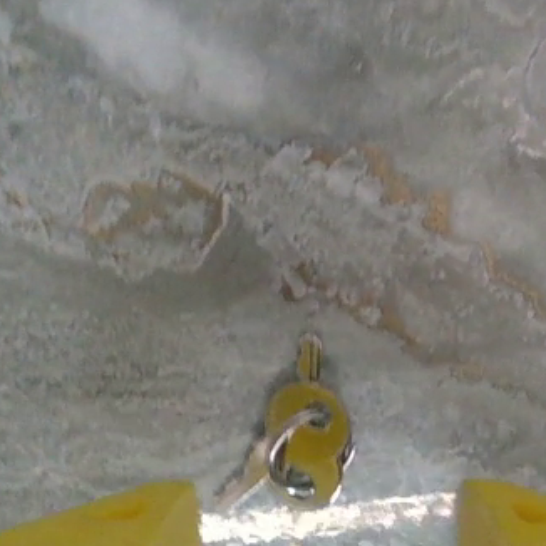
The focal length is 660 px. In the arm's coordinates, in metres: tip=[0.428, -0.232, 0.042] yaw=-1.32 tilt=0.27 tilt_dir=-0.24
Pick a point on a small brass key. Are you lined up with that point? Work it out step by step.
Small brass key: pixel (307, 432)
Going straight down, the gripper lands at: (303, 442)
Gap right in the image ≈ 0.000 m
Gap up in the image ≈ 0.002 m
Image right, in the arm's axes = (cos(yaw), sin(yaw)) = (cos(-1.32), sin(-1.32)) = (0.248, -0.969)
Image up, in the arm's axes = (-sin(yaw), cos(yaw)) = (0.969, 0.248)
Move = gap right × image right + gap up × image up = 0.000 × (0.248, -0.969) + 0.002 × (0.969, 0.248) = (0.002, 0.000) m
New position = tip + move = (0.428, -0.232) + (0.002, 0.000) = (0.430, -0.232) m
Distance to move = √(0.002² + 0.000²) = 0.002 m
Lined up (within 0.02 m)? 0.002 < 0.02, so yes
